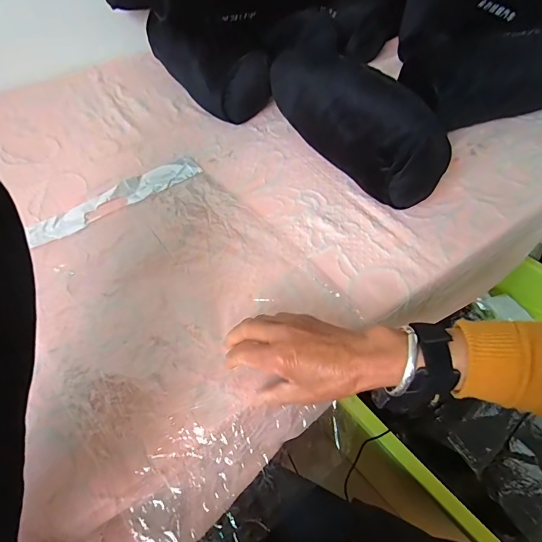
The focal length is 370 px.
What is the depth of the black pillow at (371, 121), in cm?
56.6
